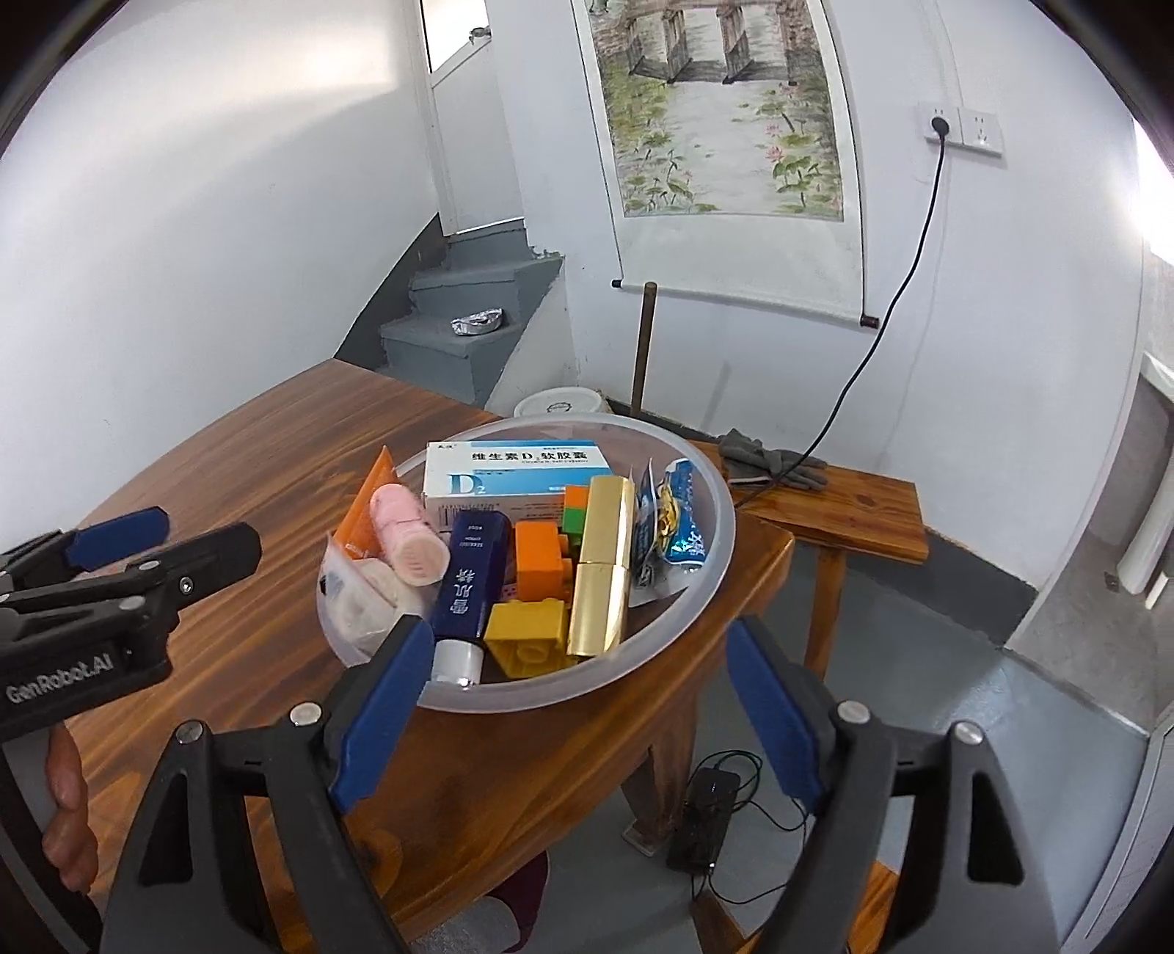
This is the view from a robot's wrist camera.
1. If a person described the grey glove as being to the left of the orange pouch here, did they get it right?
No.
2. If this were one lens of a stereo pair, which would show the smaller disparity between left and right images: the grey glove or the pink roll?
The grey glove.
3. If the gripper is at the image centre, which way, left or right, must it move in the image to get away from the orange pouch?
Right.
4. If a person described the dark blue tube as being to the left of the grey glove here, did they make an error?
No.
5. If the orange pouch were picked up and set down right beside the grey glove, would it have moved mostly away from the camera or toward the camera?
Away from the camera.
